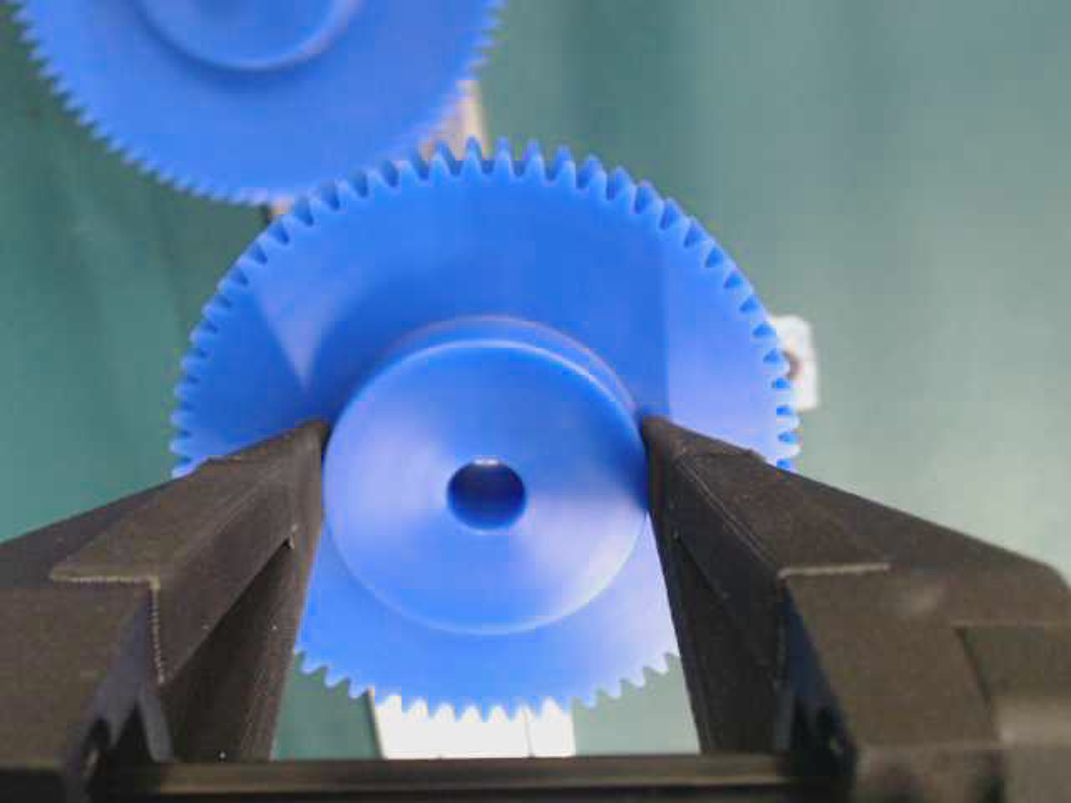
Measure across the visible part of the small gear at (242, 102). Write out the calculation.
Real size ≈ 10.2 cm
Endpoints: (66, 102), (456, 102)
Size in the image = 456 - 66 = 390 px
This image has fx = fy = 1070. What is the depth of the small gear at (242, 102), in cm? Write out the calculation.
Distance from the camera = focal length · real size / size in the image = 1070 · 10.2 / 390 = 28.0 cm
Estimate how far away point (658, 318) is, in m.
0.162
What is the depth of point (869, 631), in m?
0.091
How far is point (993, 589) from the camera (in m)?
0.093
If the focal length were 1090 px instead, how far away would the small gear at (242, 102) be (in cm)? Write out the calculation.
Distance from the camera = focal length · real size / size in the image = 1090 · 10.2 / 390 = 28.5 cm
